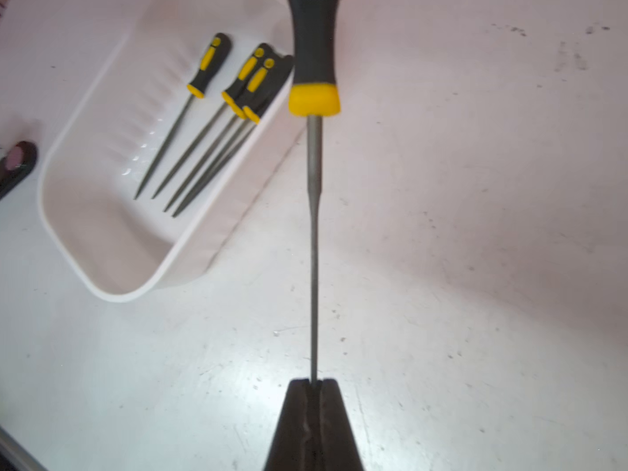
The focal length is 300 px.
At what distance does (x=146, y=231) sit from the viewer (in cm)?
30.1

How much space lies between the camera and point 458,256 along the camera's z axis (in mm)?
216

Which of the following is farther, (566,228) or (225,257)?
(225,257)

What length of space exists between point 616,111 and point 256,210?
0.907 feet

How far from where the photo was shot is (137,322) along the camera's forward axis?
0.954 ft

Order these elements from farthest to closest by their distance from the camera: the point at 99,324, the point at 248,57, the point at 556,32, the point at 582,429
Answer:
the point at 99,324 > the point at 248,57 > the point at 556,32 > the point at 582,429

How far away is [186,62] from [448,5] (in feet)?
0.838

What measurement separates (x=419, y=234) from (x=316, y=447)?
18.1 centimetres

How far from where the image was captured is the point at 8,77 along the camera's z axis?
409 millimetres

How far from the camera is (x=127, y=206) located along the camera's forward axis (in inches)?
12.33

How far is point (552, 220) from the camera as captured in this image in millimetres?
201

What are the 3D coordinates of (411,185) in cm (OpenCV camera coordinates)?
(7.7, -3.7, 23.2)

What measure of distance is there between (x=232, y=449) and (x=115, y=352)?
0.478 feet

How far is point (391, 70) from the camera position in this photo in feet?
0.820

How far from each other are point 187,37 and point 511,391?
0.396 meters

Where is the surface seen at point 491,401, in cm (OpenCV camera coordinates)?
(11.9, 10.3, 19.8)

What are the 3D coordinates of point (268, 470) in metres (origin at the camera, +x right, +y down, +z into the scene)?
(-0.009, 0.045, 0.062)

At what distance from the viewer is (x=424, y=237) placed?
0.225 m

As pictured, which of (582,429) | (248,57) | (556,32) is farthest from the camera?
(248,57)

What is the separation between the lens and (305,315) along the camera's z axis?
243 mm

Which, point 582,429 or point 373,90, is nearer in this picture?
point 582,429

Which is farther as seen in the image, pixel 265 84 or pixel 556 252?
pixel 265 84

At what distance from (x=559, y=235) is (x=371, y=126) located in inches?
6.12
